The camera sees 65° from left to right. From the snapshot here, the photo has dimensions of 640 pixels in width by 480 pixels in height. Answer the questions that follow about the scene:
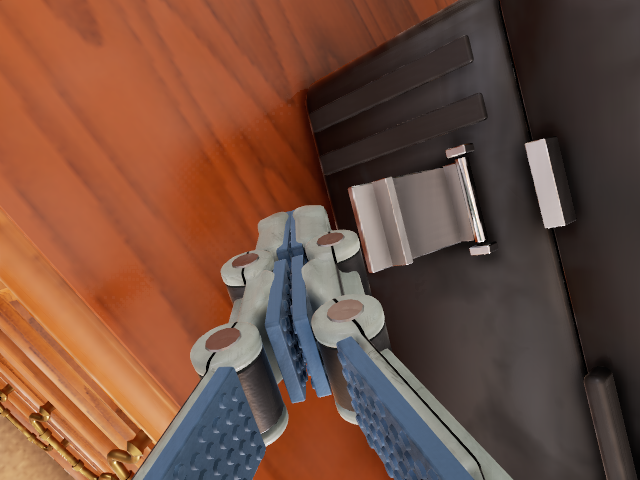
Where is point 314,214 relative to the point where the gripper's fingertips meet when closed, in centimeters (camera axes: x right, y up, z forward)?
(0.5, 1.6, 0.1)

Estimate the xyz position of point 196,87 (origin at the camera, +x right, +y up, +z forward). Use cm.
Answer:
(-6.1, 7.5, 24.7)

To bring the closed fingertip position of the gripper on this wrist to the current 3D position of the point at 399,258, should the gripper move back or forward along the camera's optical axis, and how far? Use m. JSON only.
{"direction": "forward", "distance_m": 0.033}

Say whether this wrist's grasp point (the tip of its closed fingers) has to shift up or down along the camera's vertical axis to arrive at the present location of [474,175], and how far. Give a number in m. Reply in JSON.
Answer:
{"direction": "up", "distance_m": 0.036}

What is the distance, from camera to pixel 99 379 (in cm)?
21.0

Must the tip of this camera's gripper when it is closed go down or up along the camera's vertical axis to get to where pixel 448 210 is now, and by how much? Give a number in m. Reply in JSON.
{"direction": "up", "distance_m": 0.020}

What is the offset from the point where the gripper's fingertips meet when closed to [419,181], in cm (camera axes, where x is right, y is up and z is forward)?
(5.1, 3.3, 5.1)

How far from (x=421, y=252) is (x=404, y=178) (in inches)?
1.29

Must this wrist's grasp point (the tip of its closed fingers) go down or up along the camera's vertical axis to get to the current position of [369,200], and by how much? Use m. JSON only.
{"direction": "up", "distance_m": 0.023}

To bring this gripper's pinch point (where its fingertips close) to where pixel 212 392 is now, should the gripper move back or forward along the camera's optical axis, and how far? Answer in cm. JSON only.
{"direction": "back", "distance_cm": 7.3}

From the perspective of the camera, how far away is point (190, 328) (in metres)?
0.227

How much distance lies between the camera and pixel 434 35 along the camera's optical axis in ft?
0.736

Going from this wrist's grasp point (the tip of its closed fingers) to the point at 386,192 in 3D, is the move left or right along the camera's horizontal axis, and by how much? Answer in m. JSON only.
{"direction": "right", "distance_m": 0.034}

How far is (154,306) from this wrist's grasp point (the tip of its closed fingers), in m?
0.083

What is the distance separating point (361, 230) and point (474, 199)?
0.056 meters

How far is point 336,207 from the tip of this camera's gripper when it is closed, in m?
0.123

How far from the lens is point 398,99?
0.244 meters

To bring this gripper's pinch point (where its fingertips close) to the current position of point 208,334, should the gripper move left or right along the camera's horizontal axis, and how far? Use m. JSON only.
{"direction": "left", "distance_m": 0.019}

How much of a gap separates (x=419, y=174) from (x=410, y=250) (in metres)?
0.035

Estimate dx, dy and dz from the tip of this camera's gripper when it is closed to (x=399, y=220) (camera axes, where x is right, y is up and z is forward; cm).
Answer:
(3.9, 1.5, 3.1)
